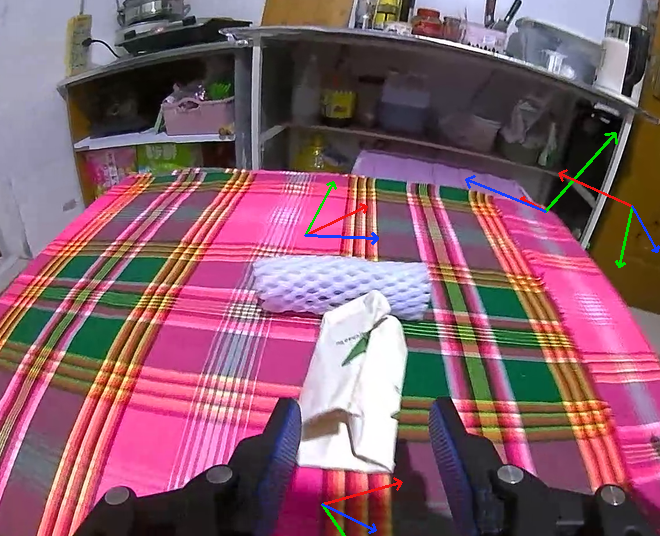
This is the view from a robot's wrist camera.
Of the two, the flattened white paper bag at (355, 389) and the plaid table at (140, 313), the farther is the plaid table.
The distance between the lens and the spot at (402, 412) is 0.170 metres.
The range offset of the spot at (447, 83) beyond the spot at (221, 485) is 1.038 metres.
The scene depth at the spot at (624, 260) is 0.975 metres.
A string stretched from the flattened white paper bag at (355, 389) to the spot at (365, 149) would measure 1.117 metres.
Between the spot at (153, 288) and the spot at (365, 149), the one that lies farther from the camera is the spot at (365, 149).
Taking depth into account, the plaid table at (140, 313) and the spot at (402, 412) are 0.184 metres apart.
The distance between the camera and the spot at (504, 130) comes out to 1.050 metres.
